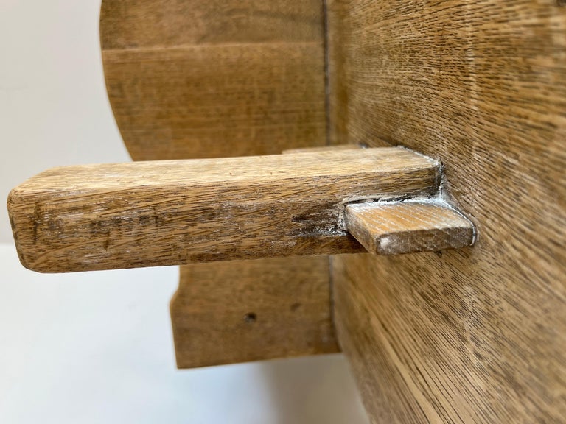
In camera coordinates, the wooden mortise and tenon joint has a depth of 7 inches.
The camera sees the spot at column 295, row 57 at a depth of 11 inches.
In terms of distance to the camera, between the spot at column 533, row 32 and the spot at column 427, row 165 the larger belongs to the spot at column 427, row 165.
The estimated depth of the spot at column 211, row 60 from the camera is 11 inches.
